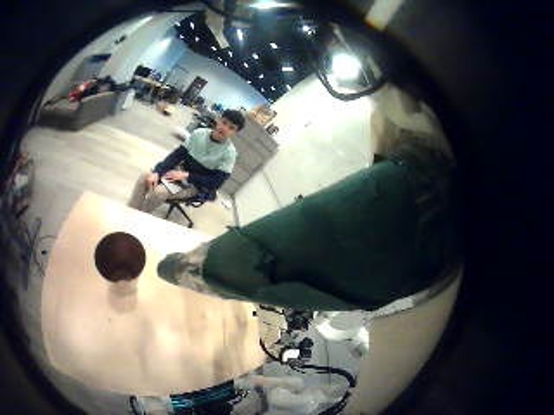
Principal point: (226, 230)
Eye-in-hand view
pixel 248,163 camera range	2.06 meters
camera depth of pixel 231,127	0.65 meters
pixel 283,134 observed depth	1.78 meters
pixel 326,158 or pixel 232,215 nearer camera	pixel 326,158
